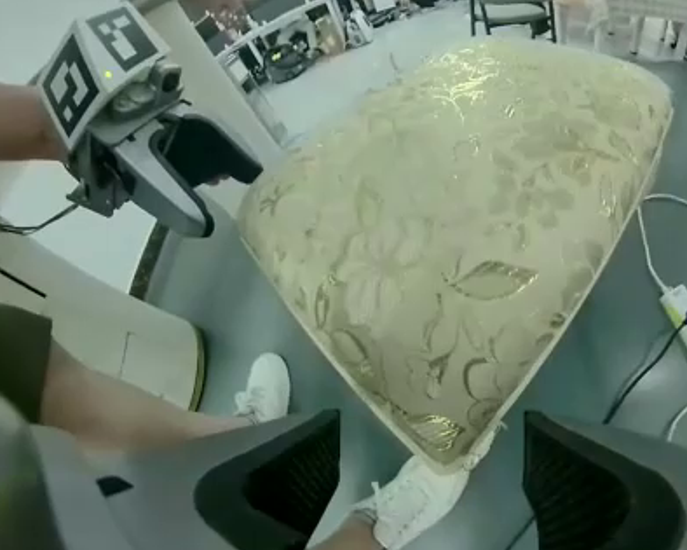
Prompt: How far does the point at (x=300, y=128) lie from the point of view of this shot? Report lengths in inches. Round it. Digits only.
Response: 82

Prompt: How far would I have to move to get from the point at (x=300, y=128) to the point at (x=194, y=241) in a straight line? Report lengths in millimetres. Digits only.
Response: 1371

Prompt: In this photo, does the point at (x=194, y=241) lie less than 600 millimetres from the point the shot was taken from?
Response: nope

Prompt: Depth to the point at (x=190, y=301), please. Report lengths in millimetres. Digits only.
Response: 1016

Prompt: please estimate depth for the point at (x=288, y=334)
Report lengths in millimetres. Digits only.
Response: 696

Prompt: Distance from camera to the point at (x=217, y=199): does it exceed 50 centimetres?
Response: yep

